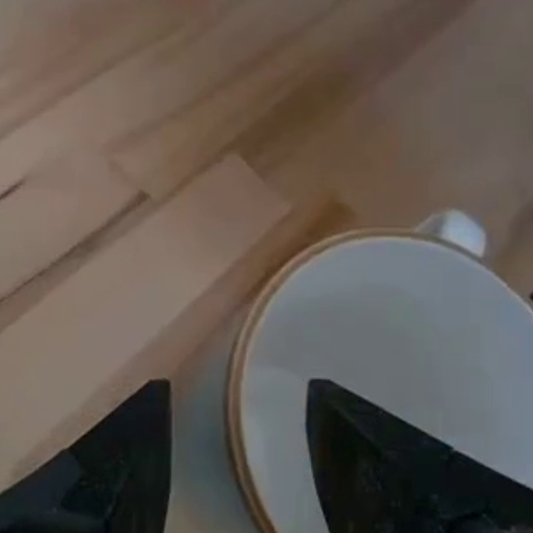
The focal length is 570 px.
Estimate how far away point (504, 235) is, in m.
0.31
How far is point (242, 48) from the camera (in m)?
0.30
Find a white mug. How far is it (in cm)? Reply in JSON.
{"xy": [387, 315], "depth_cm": 18.9}
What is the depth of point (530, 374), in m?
0.18
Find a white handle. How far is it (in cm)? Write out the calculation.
Location: (463, 228)
Endpoints: (428, 217), (486, 241)
Size in pixels = sqrt((486 - 428)^2 + (241 - 217)^2) = 63 px
Physical size: about 2.8 cm
Depth = focal length * physical size / size in pixels = 570 * 2.8 / 63 = 25.3 cm
